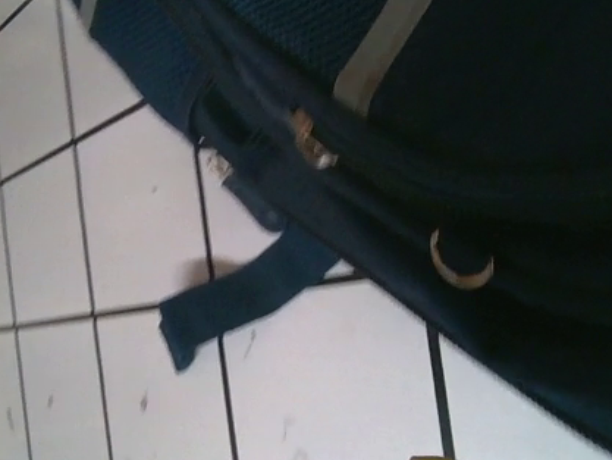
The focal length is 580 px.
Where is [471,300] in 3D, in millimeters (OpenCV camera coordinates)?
(33, 14, 121)

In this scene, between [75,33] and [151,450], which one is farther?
[75,33]

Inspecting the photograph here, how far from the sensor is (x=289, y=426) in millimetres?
227

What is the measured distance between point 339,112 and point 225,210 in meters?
0.14

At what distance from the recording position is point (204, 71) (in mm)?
203

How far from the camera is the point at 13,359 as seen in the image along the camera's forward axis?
373mm

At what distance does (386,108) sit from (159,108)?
0.475ft

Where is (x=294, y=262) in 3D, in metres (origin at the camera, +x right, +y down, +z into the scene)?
(-0.005, 0.013, 0.223)

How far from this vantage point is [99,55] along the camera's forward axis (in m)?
0.31

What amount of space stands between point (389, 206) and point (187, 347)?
0.506ft

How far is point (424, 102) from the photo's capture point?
0.10 metres

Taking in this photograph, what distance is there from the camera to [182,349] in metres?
0.25

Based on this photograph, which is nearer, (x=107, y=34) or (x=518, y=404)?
(x=518, y=404)

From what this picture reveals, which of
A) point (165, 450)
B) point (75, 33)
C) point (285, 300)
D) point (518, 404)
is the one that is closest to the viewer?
point (518, 404)

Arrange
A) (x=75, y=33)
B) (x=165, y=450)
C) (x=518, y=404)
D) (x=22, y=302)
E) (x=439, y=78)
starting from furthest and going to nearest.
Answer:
(x=22, y=302) → (x=75, y=33) → (x=165, y=450) → (x=518, y=404) → (x=439, y=78)

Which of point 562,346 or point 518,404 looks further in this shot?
point 518,404

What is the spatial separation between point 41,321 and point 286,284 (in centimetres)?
20.5

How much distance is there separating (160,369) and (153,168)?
3.89 inches

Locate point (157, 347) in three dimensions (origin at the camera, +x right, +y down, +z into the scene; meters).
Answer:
(-0.073, 0.058, 0.278)

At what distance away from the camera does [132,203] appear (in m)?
0.29

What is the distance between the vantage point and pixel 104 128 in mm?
304

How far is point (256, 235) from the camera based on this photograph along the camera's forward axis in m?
0.24

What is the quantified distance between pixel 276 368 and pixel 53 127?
21.0cm
